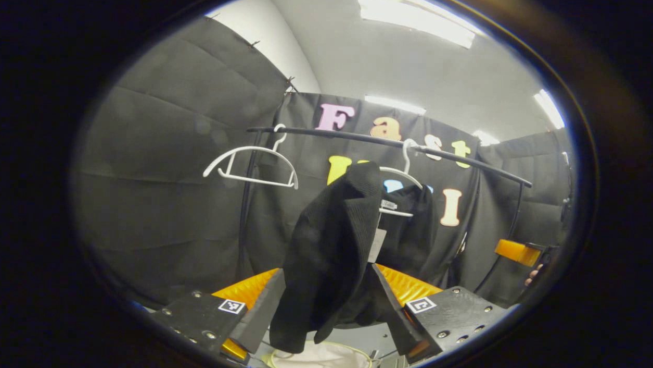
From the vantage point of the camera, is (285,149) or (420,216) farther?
(285,149)

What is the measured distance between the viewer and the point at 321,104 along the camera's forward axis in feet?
4.270

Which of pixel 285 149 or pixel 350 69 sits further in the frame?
pixel 350 69

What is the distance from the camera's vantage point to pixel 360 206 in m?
0.232

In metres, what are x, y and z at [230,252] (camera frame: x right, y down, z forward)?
(-0.719, 0.576, 0.993)

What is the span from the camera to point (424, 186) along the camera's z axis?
1.303 ft

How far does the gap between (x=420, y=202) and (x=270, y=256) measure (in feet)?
3.505

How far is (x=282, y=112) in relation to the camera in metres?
1.275

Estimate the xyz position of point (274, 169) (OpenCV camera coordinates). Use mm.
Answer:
(-372, -118, 1157)

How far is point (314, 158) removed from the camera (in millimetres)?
1185

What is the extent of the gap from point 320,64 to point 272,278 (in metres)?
3.224

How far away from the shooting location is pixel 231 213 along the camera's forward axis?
101.0 centimetres

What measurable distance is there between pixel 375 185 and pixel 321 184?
87.1cm

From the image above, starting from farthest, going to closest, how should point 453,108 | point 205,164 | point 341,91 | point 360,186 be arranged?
1. point 341,91
2. point 453,108
3. point 205,164
4. point 360,186

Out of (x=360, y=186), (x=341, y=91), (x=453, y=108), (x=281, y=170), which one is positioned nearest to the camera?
(x=360, y=186)

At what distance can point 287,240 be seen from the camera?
1.046 meters

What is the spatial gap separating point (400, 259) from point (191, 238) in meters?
1.063

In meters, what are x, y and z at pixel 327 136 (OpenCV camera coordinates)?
(0.003, -0.147, 0.435)

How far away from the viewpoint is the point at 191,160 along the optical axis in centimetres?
66.4

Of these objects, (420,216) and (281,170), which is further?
(281,170)

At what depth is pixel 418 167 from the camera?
104.0 centimetres

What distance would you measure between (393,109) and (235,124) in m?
1.266

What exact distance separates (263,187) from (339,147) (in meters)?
0.643
